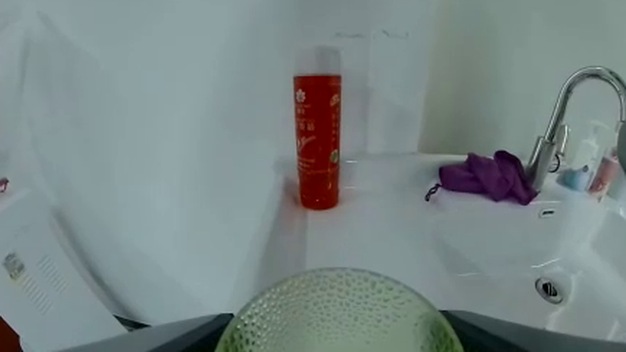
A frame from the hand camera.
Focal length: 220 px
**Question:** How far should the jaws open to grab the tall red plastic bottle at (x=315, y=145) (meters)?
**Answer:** ~0.053 m.

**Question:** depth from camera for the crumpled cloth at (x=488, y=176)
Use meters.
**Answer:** ~0.333 m.

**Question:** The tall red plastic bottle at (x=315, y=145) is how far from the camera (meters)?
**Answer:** ~0.262 m.

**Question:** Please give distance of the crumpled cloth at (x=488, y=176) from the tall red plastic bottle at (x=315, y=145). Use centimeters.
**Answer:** ~29.2 cm.

